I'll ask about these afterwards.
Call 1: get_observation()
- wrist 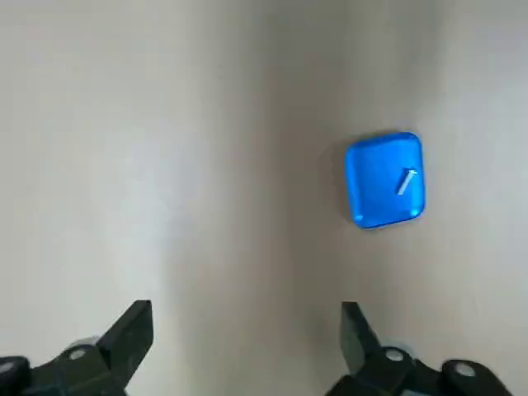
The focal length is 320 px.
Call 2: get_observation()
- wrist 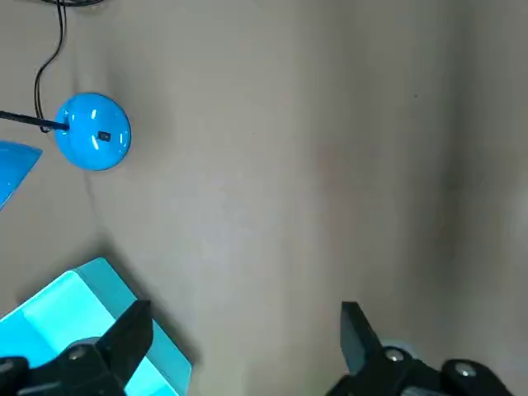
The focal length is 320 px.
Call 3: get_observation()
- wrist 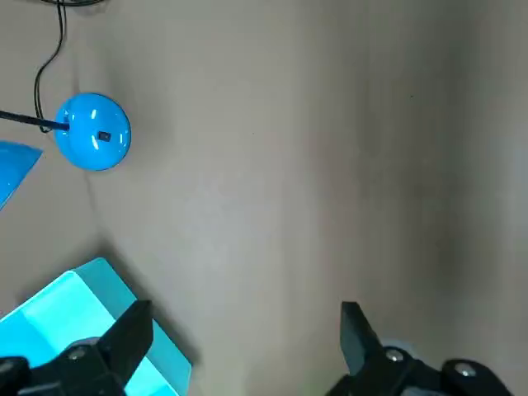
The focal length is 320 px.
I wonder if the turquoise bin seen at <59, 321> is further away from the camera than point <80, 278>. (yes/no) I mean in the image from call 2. yes
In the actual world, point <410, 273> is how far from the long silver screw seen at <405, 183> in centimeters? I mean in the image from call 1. about 14.0cm
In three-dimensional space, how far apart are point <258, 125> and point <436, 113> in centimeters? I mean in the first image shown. about 20.5cm
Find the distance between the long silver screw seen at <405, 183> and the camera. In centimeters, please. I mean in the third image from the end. about 36.5cm
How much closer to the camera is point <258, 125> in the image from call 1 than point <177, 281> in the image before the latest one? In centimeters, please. 27.5cm
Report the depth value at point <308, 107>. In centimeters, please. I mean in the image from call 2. about 58.1cm
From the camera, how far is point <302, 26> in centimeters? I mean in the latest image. about 55.9cm
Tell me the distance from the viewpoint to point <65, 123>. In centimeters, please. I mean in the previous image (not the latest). about 57.4cm
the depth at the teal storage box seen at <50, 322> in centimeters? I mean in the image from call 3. about 66.0cm
